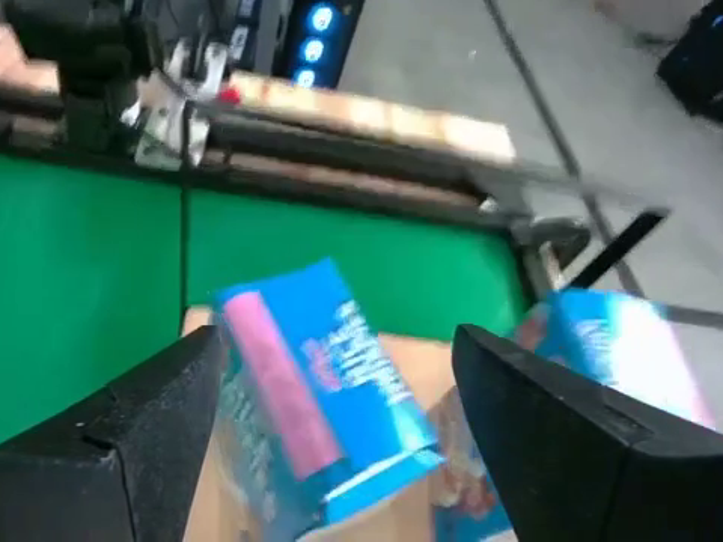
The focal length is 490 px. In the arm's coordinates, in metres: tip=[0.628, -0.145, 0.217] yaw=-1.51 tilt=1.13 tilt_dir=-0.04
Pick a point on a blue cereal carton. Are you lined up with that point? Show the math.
Blue cereal carton: pixel (327, 434)
Spot straight below the gripper: (323, 405)
Offset right in the picture: about 0.002 m
Offset up in the picture: about -0.007 m
Picture right, in the arm's axes = (cos(yaw), sin(yaw)) = (cos(-1.51), sin(-1.51)) = (0.061, -0.998)
Picture up, in the arm's axes = (-sin(yaw), cos(yaw)) = (0.998, 0.061)
Move = offset right * picture right + offset up * picture up = 0.002 * (0.061, -0.998) + (-0.007) * (0.998, 0.061) = (-0.007, -0.002) m
Target = tip + move = (0.628, -0.145) + (-0.007, -0.002) = (0.621, -0.147) m
Length of the move = sqrt((-0.007)^2 + (-0.002)^2) = 0.007 m
Lined up (within 0.02 m)? 0.007 < 0.02, so yes
